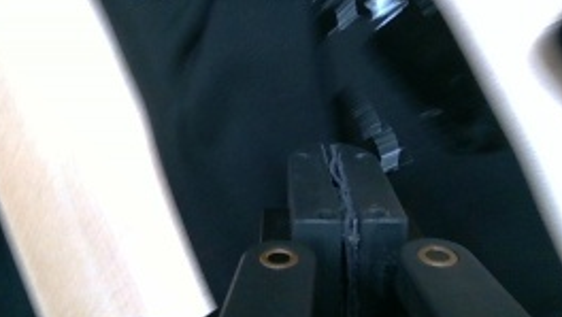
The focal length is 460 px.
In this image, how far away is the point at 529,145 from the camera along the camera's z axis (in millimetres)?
134

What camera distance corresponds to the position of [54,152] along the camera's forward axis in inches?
6.24

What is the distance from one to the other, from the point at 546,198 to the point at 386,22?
0.069 metres

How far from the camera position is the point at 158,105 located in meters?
0.150

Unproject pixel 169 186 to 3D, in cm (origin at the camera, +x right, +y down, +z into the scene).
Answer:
(-3.6, 0.9, 14.9)

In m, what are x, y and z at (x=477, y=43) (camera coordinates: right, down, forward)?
(0.060, -0.035, 0.139)

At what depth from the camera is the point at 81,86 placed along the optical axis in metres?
0.159

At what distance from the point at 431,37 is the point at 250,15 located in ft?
0.180

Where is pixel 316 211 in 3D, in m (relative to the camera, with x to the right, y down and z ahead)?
(0.006, 0.009, 0.079)

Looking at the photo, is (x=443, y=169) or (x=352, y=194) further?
(x=443, y=169)

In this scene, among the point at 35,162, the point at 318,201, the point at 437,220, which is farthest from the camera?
the point at 35,162

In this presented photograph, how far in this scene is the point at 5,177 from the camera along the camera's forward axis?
16.0cm

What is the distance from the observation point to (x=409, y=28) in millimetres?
137

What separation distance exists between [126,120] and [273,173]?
0.202ft

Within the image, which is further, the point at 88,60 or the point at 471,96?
the point at 88,60

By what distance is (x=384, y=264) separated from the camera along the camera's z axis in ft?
0.251

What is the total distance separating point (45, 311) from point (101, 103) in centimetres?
7.1

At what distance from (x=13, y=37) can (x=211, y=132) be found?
86 millimetres

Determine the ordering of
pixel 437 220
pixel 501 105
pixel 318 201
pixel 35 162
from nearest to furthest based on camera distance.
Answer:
1. pixel 318 201
2. pixel 437 220
3. pixel 501 105
4. pixel 35 162

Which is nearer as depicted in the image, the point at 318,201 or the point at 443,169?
the point at 318,201

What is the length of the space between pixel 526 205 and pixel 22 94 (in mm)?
169

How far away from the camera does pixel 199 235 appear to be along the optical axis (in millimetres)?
146

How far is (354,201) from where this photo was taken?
8.1cm
